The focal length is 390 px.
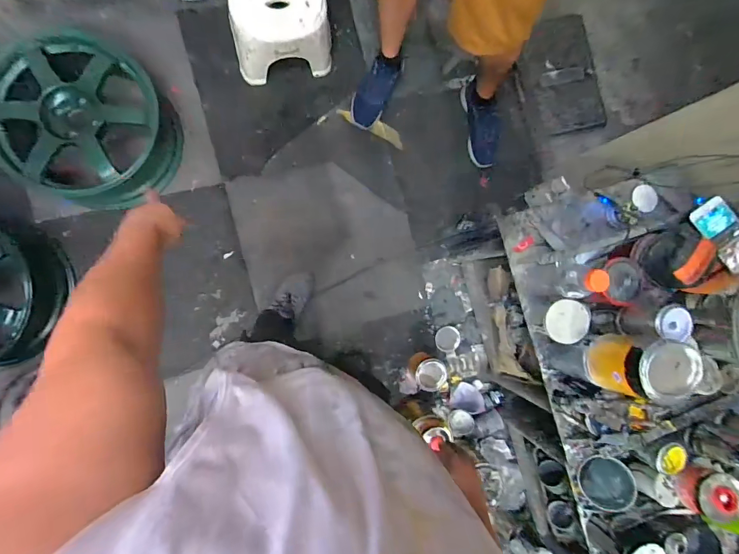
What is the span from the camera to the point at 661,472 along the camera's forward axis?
2.921 ft

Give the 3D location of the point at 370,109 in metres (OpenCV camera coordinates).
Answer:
(0.005, -0.636, 1.481)

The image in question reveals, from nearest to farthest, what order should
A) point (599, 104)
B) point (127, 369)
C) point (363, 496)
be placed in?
point (363, 496) < point (127, 369) < point (599, 104)

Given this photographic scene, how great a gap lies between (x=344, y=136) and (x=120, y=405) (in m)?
1.375

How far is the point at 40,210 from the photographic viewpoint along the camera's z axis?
1264 mm

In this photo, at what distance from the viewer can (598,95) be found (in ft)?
5.329

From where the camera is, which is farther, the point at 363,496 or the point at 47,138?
the point at 47,138

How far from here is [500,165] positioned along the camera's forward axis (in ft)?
5.459

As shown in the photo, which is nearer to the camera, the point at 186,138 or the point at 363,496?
the point at 363,496

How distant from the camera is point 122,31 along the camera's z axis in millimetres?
1440

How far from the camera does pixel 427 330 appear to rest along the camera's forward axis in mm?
1507

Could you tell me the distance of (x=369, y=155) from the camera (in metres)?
1.534

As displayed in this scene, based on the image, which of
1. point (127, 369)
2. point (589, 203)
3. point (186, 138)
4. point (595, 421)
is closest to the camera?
point (127, 369)

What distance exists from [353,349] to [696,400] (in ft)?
3.431

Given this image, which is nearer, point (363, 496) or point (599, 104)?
point (363, 496)

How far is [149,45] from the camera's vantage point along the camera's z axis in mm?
1488

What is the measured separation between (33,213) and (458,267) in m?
1.451

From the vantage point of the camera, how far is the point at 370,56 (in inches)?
59.37

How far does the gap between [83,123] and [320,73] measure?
781mm

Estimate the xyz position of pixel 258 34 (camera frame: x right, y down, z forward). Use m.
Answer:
(-0.359, -0.782, 1.255)

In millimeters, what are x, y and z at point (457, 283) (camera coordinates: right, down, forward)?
(337, 24, 1497)

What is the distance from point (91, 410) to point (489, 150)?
1719mm

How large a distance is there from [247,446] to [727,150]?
114.1 centimetres
